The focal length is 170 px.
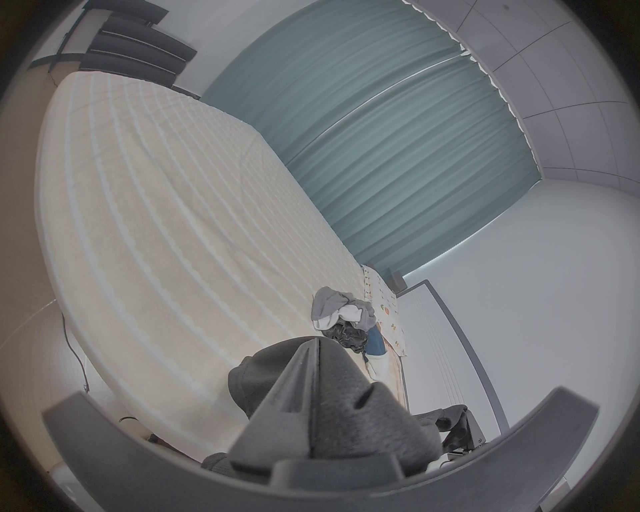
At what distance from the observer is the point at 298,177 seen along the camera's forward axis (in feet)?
5.490

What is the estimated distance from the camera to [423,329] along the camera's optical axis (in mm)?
1031

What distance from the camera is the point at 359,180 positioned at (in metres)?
1.563

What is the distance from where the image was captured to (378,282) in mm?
1295

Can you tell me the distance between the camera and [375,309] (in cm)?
96.8

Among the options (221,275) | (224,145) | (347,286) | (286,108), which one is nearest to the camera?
(221,275)

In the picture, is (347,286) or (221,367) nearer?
(221,367)

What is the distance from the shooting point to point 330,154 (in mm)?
1530

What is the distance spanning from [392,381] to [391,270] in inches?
49.39

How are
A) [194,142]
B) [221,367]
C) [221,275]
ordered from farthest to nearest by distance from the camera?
[194,142] > [221,275] > [221,367]

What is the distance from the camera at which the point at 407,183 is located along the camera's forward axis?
147.6 cm

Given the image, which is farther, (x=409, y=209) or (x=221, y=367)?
(x=409, y=209)

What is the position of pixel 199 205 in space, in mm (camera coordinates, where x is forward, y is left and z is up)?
(387, 312, 132)

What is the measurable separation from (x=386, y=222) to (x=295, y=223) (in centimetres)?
114.2

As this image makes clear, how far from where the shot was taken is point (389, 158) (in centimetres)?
143.2

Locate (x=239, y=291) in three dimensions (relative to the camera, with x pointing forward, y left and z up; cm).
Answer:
(36.9, 18.1, -8.2)

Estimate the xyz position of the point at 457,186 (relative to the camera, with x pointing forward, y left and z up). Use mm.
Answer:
(1361, -1380, 687)

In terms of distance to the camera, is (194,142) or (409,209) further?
(409,209)

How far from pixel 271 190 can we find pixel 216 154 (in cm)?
32.2

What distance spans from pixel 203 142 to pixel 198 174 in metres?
0.235

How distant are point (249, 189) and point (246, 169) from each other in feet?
0.499

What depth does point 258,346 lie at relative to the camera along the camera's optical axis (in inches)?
12.94

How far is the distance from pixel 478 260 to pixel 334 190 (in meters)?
1.484
